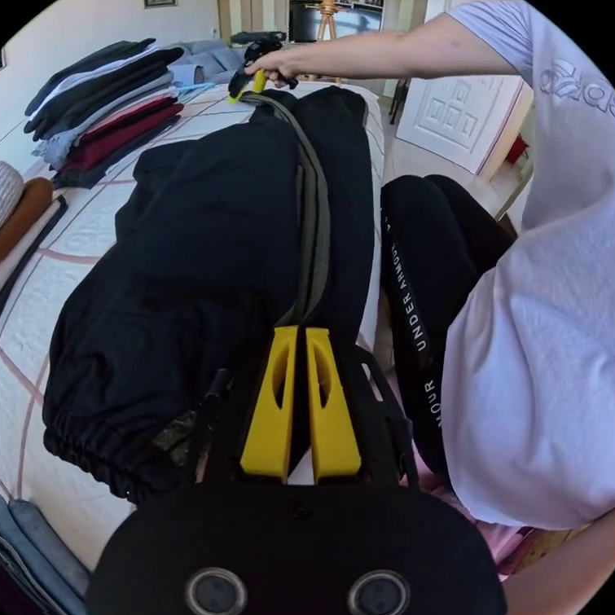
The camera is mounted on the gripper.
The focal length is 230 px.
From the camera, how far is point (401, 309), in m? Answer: 0.412 meters
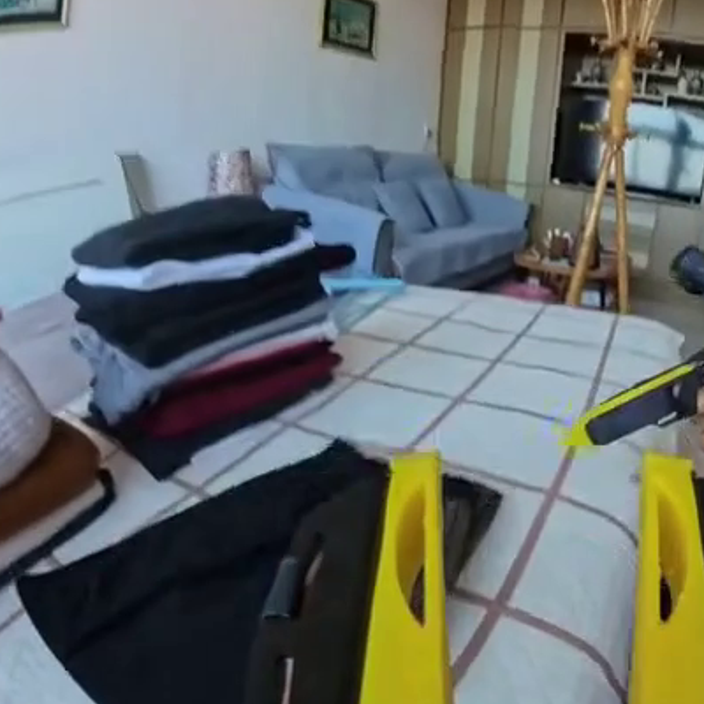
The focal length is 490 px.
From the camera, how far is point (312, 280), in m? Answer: 0.900 meters
